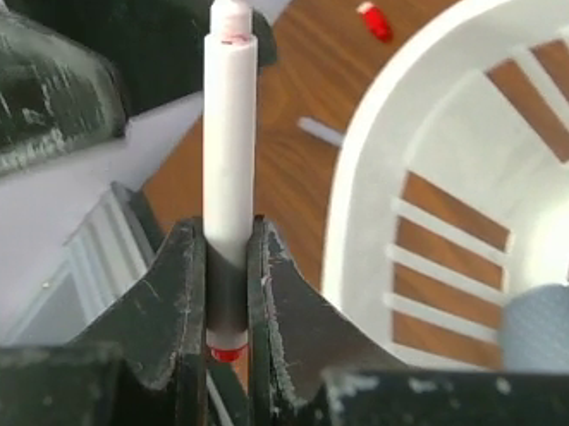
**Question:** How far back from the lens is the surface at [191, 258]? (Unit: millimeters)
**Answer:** 116 millimeters

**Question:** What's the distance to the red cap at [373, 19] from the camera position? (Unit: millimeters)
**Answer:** 538 millimeters

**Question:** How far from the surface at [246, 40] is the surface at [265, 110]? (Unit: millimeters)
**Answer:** 500 millimeters

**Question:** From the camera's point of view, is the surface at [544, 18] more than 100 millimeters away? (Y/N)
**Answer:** Y

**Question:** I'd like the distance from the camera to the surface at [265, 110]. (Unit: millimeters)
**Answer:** 604 millimeters

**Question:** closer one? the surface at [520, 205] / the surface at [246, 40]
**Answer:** the surface at [246, 40]

